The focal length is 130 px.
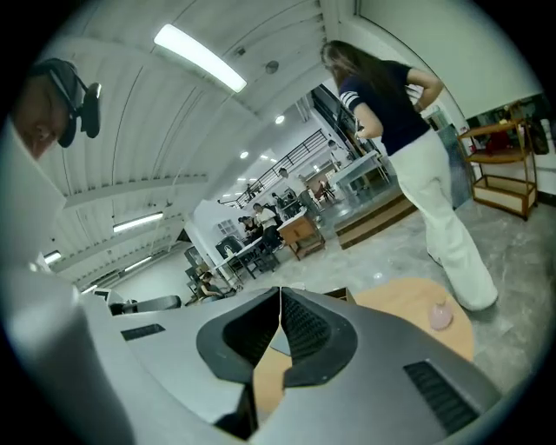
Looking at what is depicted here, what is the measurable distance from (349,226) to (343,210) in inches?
28.23

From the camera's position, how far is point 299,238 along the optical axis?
237.9cm

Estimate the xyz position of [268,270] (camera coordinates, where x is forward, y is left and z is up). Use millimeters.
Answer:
(3090, 258, -1194)

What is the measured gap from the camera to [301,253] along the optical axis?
8.574 feet

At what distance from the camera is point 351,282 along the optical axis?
1194mm

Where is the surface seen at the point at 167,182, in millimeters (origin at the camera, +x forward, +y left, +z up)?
(2096, 2252, 804)

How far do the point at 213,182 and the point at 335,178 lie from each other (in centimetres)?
308.1

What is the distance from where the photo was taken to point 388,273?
94.1 centimetres

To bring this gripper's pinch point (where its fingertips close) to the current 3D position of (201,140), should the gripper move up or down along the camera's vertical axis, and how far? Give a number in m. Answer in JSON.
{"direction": "up", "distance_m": 1.494}

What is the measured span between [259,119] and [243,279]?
3996mm

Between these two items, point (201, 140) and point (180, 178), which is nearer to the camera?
point (201, 140)

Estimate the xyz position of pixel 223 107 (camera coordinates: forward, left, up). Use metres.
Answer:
(1.464, 0.814, 1.678)

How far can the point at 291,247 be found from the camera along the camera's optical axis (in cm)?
251.4

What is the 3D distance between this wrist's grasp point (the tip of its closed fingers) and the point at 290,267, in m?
2.587

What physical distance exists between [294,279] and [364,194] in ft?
7.988

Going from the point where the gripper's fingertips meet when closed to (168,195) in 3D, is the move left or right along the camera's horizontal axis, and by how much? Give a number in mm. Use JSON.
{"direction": "left", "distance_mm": 2654}

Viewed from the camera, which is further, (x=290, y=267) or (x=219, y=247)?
(x=219, y=247)

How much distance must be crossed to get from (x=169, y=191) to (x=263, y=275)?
3.010 meters

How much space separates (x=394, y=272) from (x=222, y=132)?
3.282 meters

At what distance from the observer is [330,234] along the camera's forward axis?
2.553m

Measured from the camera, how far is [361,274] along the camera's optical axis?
1183mm

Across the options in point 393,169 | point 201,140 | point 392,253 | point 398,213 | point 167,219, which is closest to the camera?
point 392,253

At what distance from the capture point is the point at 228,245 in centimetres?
375.5

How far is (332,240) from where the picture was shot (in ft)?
7.912

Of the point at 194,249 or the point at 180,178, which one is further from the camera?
the point at 194,249

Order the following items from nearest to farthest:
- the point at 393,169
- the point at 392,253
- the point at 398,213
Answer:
the point at 392,253
the point at 398,213
the point at 393,169

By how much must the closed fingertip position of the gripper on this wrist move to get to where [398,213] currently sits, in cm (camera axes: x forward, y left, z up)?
(132.8, -164.0, 17.3)
